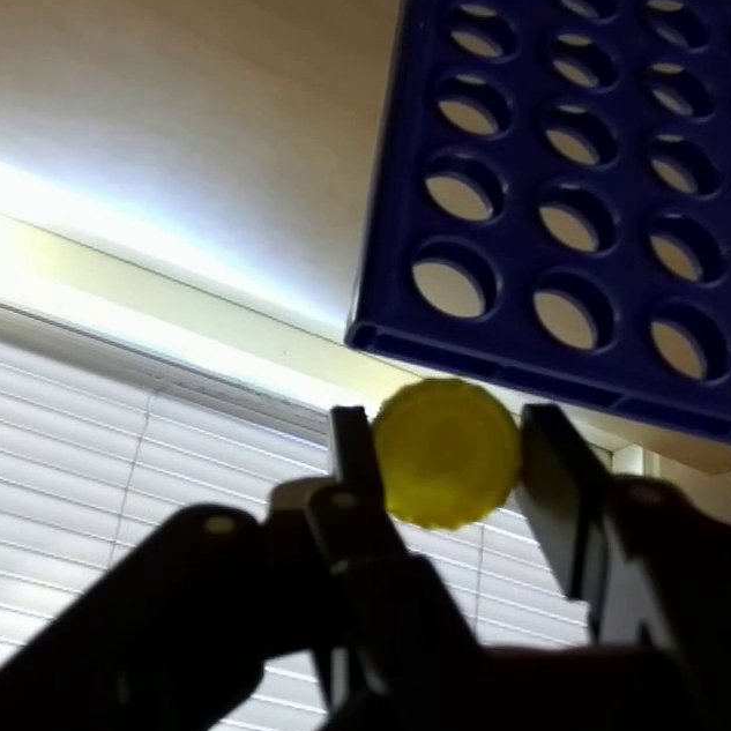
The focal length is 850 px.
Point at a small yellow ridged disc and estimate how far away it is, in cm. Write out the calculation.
Position in the image: (444, 427)
Opposite edges: (433, 379), (464, 525)
Span in the image = sqrt((464 - 433)**2 + (525 - 379)**2) = 149 px
True span ~ 2.7 cm
Distance from the camera = focal length * true span / span in the image = 850 * 2.7 / 149 = 15.4 cm
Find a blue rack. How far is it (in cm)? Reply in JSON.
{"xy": [700, 235], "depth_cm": 25.5}
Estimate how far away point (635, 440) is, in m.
0.816
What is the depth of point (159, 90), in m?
0.514
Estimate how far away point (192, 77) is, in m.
0.498
